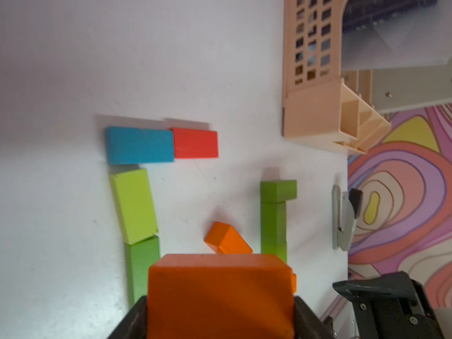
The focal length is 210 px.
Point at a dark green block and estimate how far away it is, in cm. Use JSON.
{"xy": [278, 191], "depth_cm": 32.0}
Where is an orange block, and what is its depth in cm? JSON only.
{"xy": [219, 299], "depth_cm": 9.3}
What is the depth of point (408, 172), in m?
0.55
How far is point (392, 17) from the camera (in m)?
0.29
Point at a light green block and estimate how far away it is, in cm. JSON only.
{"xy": [130, 182], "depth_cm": 18.9}
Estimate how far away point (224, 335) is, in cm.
9.2
